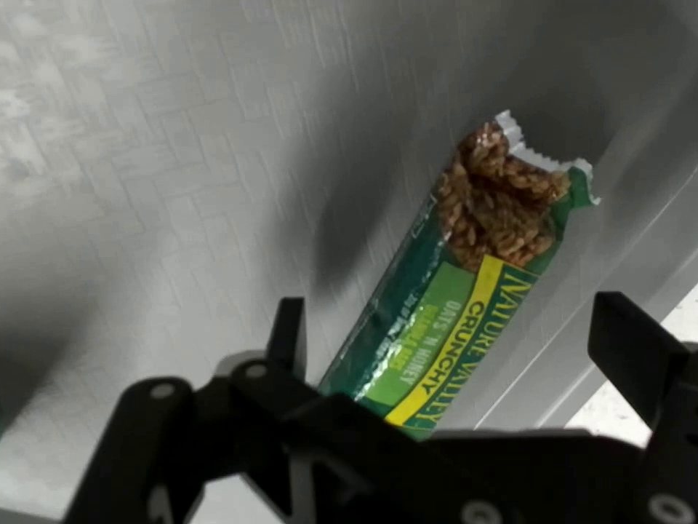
**Question:** In this picture, how far from the camera is the green Nature Valley granola bar at (453, 287) in cm?
**Answer:** About 15.8 cm.

**Question:** In this picture, how far from the camera is the point at (602, 223) in cm?
**Answer:** About 18.8 cm.

**Question:** In this picture, how far from the camera is the point at (148, 389) in cm?
**Answer:** About 10.6 cm.

**Question:** In this picture, how far from the camera is the point at (303, 80) in cm?
**Answer:** About 14.7 cm.

